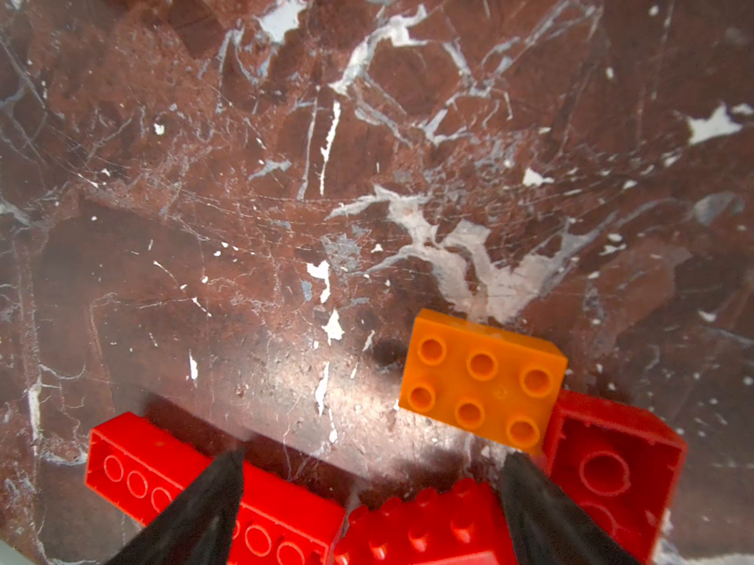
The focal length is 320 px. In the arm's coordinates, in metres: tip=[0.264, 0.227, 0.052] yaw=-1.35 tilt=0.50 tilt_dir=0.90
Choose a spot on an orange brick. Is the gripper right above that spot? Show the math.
Orange brick: at (484, 377)
Going straight down, the gripper lands at: (396, 402)
Offset right in the image ≈ 0.034 m
Offset up in the image ≈ 0.022 m
Image right, in the arm's axes = (cos(yaw), sin(yaw)) = (cos(-1.35), sin(-1.35)) = (0.219, -0.976)
Image up, in the arm's axes = (-sin(yaw), cos(yaw)) = (0.976, 0.219)
Move = offset right × image right + offset up × image up = 0.034 × (0.219, -0.976) + 0.022 × (0.976, 0.219) = (0.029, -0.028) m
Target = tip + move = (0.264, 0.227) + (0.029, -0.028) = (0.293, 0.199) m
Length of the move = √(0.029² + (-0.028)²) = 0.040 m
Lined up (within 0.02 m)? 0.040 ≥ 0.02, so no
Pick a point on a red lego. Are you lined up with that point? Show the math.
Red lego: at (616, 454)
Going straight down, the gripper lands at: (396, 402)
Offset right in the image ≈ 0.071 m
Offset up in the image ≈ 0.003 m
Image right, in the arm's axes = (cos(yaw), sin(yaw)) = (cos(-1.35), sin(-1.35)) = (0.219, -0.976)
Image up, in the arm's axes = (-sin(yaw), cos(yaw)) = (0.976, 0.219)
Move = offset right × image right + offset up × image up = 0.071 × (0.219, -0.976) + 0.003 × (0.976, 0.219) = (0.018, -0.069) m
Target = tip + move = (0.264, 0.227) + (0.018, -0.069) = (0.282, 0.158) m
Length of the move = √(0.018² + (-0.069)²) = 0.071 m
Lined up (within 0.02 m)? 0.071 ≥ 0.02, so no
